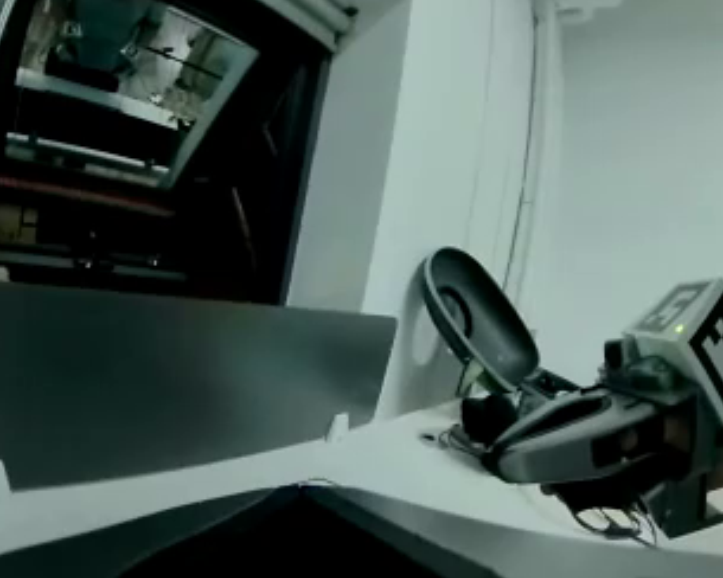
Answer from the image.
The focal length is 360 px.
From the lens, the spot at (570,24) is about 173 cm away.
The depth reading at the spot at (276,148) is 92 cm.
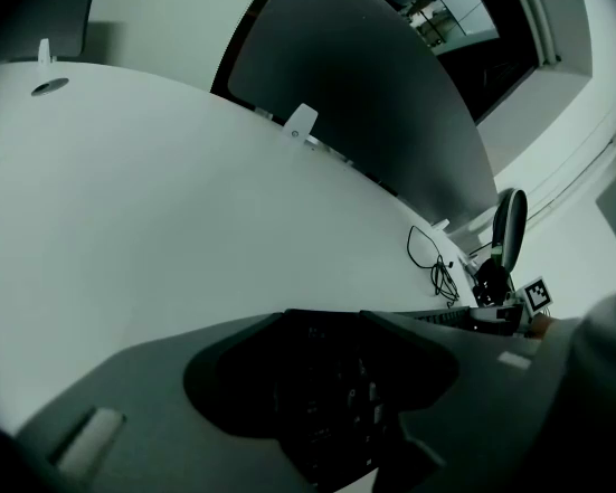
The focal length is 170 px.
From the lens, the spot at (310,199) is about 20 cm away.
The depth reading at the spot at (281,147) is 22 cm.
